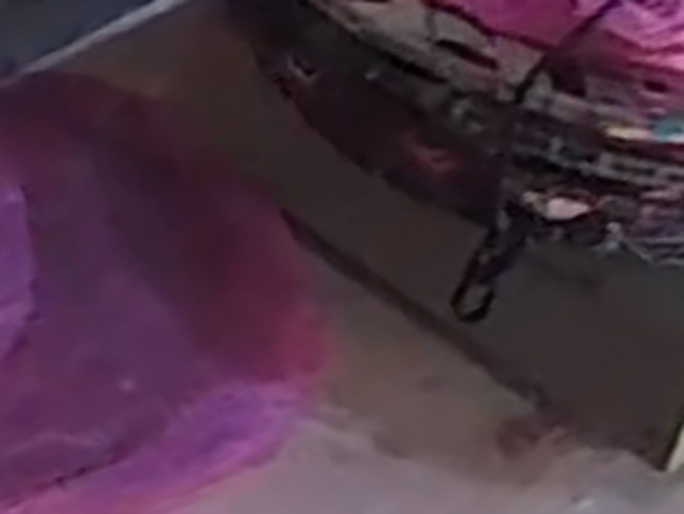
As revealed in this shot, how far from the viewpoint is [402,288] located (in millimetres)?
911

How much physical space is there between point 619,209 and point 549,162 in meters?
0.042

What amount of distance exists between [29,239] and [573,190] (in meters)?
0.322

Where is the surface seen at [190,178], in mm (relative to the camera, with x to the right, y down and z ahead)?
(-94, -48, 997)

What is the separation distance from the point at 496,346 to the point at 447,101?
166 mm

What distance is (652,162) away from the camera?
0.767m

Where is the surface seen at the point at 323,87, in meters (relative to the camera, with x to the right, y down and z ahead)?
(-0.010, -0.088, 0.838)

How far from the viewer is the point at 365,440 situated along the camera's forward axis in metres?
0.842

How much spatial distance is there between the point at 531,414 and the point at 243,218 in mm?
208

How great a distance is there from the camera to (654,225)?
0.801 metres

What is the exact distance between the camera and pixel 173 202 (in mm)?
1004

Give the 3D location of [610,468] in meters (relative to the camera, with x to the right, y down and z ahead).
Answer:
(0.137, 0.109, 0.882)

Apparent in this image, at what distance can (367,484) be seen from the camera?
2.684 ft

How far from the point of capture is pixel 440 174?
2.656 ft

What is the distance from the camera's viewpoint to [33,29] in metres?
1.248

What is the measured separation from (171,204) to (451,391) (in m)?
0.217

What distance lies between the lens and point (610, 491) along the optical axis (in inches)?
34.32

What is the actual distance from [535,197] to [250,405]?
187 millimetres
